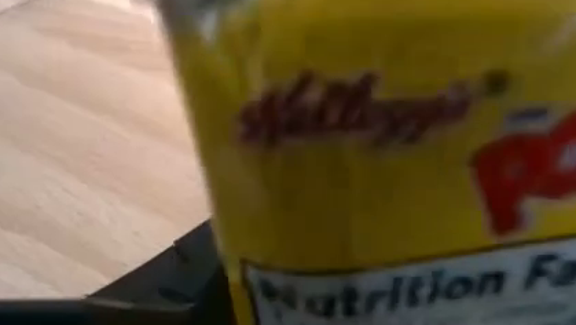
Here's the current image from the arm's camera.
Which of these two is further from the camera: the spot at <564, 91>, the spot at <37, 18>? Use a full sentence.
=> Checking the spot at <564, 91> against the spot at <37, 18>, the farther from the camera turns out to be the spot at <37, 18>.
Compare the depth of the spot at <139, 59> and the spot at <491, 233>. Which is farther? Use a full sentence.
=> Between the spot at <139, 59> and the spot at <491, 233>, the more distant from the lens is the spot at <139, 59>.
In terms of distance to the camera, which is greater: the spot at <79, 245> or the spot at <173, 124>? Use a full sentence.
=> Between the spot at <79, 245> and the spot at <173, 124>, the more distant from the lens is the spot at <173, 124>.
